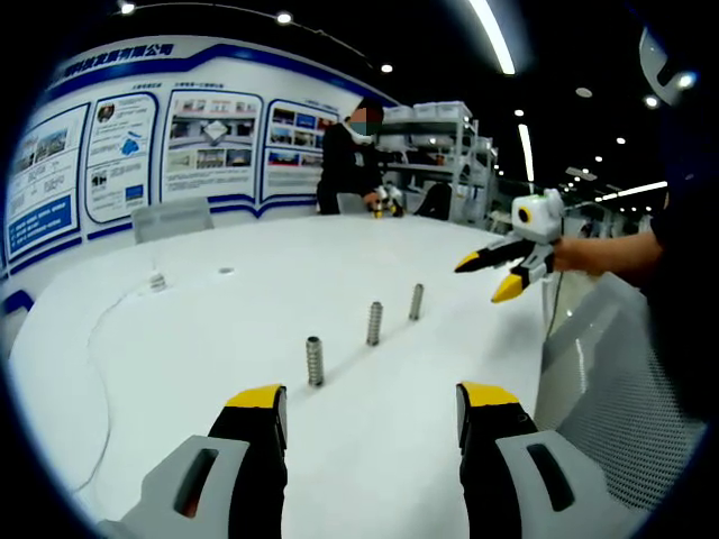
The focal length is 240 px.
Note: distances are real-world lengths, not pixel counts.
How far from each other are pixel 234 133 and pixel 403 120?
173.0cm

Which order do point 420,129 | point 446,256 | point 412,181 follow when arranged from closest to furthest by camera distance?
point 446,256 → point 420,129 → point 412,181

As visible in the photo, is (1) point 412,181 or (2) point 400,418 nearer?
(2) point 400,418

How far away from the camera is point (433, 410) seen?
203 millimetres

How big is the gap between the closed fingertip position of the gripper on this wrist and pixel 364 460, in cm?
9.6

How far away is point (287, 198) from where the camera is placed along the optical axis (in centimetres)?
230.2

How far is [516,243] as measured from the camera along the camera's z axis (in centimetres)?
32.0

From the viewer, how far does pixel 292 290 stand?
0.424 meters

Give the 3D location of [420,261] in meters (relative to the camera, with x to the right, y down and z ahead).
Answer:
(0.153, -0.042, 0.669)

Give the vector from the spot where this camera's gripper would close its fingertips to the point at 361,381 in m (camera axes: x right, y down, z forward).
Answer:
(-0.010, 0.054, 0.122)

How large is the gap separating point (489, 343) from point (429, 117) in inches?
97.61

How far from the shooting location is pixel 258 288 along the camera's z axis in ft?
1.356

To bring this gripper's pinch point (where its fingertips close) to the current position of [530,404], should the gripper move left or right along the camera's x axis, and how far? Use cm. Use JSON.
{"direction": "right", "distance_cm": 18.4}

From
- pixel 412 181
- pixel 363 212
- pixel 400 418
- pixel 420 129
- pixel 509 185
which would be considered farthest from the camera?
pixel 509 185

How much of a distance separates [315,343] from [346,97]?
3079 millimetres

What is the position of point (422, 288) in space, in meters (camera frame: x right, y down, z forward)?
(0.081, 0.018, 0.342)

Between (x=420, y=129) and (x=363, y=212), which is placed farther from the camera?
(x=420, y=129)

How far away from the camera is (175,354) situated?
21.5cm

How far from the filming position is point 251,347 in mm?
261

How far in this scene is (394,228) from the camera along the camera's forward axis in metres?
1.155

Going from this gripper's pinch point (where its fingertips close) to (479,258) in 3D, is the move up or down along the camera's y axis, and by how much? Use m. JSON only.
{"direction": "up", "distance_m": 0.084}

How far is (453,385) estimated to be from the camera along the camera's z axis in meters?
0.235

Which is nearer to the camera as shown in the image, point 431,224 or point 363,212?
point 431,224

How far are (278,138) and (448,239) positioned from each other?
195.1cm

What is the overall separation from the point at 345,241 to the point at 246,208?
5.575ft

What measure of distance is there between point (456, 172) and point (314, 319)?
201.6cm

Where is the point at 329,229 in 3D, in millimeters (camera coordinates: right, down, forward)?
(-159, -195, 989)
